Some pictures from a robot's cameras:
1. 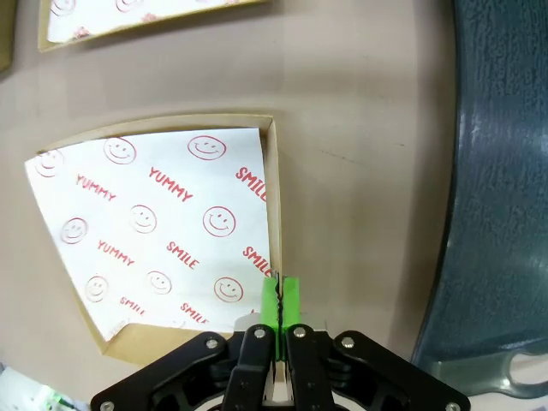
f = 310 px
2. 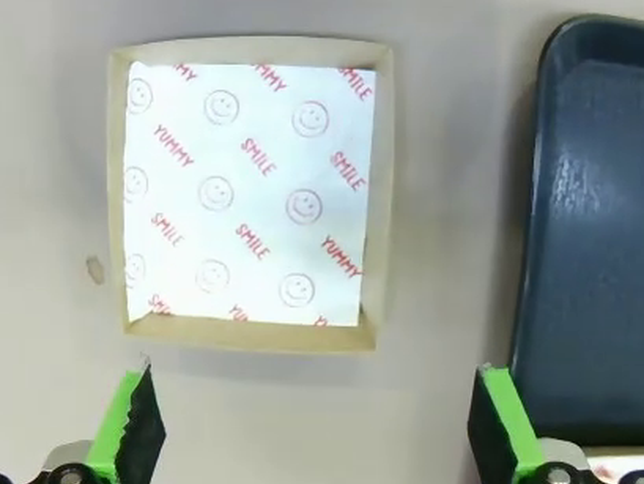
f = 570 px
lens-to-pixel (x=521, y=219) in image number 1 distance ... 0.140 metres.
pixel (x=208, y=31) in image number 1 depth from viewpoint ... 0.132 metres.
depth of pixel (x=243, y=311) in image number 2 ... 0.301 metres.
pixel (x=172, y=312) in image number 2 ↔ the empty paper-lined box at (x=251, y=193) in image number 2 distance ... 0.080 metres.
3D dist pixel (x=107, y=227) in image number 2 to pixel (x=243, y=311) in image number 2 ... 0.087 metres.
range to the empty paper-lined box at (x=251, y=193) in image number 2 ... 0.285 metres.
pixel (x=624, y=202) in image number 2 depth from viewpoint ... 0.269 metres.
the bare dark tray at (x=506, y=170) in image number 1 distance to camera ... 0.132 metres.
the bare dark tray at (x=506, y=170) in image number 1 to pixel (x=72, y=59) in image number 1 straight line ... 0.254 metres.
